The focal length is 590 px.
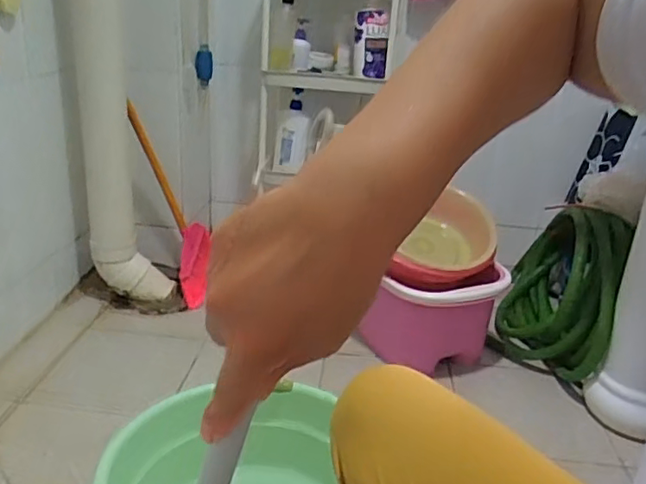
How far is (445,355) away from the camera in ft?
4.458

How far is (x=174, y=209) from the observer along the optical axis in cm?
164.8

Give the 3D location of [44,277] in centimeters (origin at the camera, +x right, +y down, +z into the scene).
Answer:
(-65.5, 8.3, 139.1)

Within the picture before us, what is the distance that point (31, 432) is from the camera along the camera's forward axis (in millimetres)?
1124

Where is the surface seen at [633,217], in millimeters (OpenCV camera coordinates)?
(757, -59, 1441)

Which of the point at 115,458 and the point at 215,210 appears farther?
the point at 215,210

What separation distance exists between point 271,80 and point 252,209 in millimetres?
1267

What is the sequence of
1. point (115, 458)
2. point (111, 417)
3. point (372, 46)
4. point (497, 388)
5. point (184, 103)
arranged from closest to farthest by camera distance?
point (115, 458) < point (111, 417) < point (497, 388) < point (372, 46) < point (184, 103)

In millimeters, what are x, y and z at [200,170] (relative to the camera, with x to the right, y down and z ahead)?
(-366, -215, 1766)

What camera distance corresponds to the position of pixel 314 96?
152.7cm

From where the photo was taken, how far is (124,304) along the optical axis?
1521 millimetres

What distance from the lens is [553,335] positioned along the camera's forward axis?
52.46 inches

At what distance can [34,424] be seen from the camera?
44.74 inches

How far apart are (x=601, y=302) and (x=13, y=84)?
1.312 metres

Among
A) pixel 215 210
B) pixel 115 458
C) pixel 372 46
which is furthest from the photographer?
pixel 215 210

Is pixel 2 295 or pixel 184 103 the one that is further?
pixel 184 103

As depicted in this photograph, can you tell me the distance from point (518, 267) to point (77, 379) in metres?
1.178

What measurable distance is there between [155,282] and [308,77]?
0.649 metres

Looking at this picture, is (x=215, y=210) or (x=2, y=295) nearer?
(x=2, y=295)

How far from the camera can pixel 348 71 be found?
149.6 centimetres

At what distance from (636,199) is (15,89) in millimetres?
1427

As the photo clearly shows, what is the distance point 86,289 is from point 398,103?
1.448 metres

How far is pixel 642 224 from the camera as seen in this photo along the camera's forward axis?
110.9 centimetres
